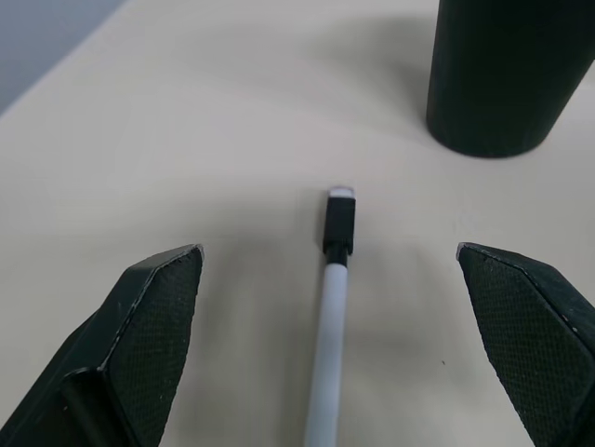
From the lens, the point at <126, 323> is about 6.2 centimeters away.
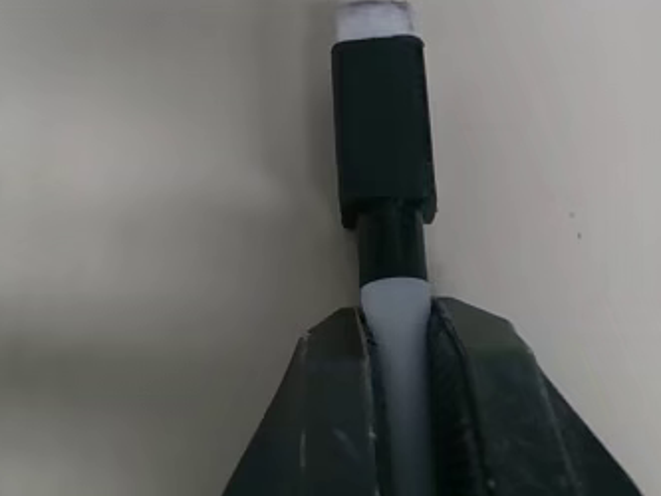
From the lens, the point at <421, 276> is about 9.8 centimeters away.
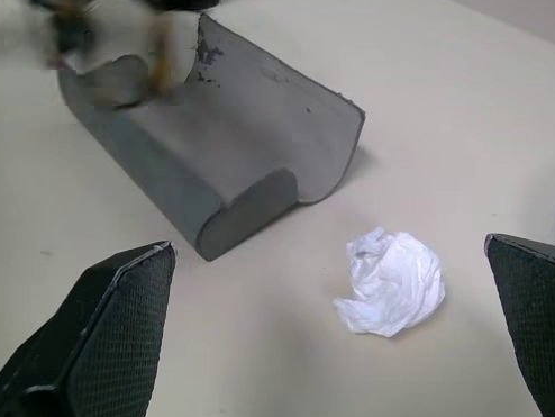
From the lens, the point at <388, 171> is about 25.8 centimeters away.
